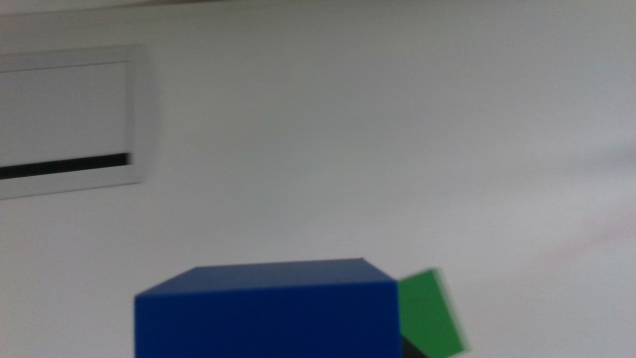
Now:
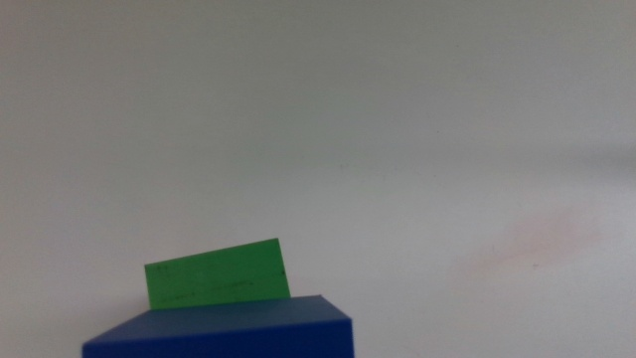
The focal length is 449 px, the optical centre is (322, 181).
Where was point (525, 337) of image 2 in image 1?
[617, 338]
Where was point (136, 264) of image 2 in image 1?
hidden
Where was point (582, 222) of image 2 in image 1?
out of view
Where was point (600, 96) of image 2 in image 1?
out of view
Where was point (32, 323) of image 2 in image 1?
out of view
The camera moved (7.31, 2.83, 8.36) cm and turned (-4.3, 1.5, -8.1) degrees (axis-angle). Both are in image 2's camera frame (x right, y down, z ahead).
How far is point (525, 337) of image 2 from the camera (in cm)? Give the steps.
Same point in image 1: (617, 338)
Lens distortion: small
Without the rotation = (617, 338) rotated by (4.3, -1.5, 8.1) degrees = (572, 336)
Parallax in x = 572 - 525 = 47 px
Pixels from centre = 572 - 322 = 250 px
Depth = (focal length * move right - pixels from centre * move ahead) / parallax = (449 * 7.31 - 250 * 8.36) / 47 = (3282.19 - 2090) / 47 = 1192.19 / 47 = 25.4 cm
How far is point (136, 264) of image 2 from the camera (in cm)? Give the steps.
Same point in image 1: hidden, so can't triangulate
Depth: about 25.8 cm
